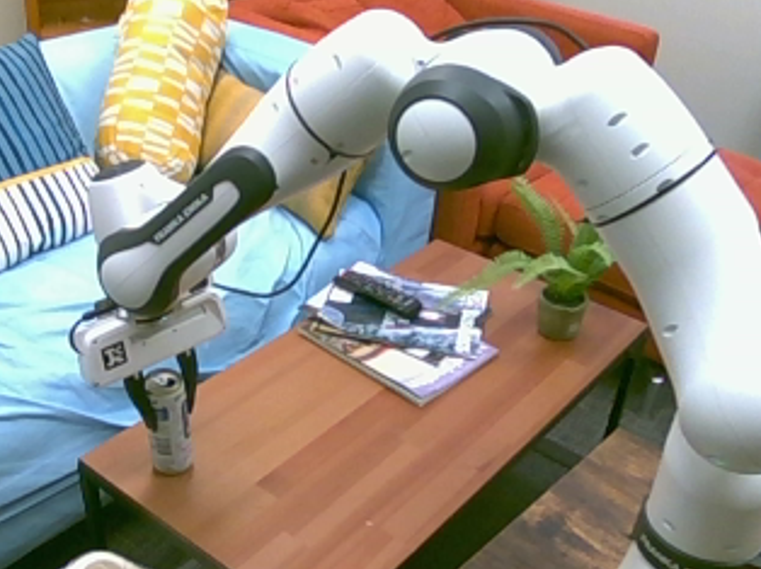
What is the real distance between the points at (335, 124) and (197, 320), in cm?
42.1
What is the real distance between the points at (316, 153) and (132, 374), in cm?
43.4
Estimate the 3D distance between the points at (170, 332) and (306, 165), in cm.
37.5
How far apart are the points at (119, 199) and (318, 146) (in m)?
0.289
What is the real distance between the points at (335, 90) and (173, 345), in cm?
46.4
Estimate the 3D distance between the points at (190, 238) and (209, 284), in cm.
24.5
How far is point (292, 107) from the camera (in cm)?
88.5
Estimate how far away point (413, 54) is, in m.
0.833
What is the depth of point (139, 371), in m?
1.213
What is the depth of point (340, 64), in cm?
84.7
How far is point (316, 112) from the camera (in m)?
0.874
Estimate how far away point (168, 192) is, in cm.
107.8
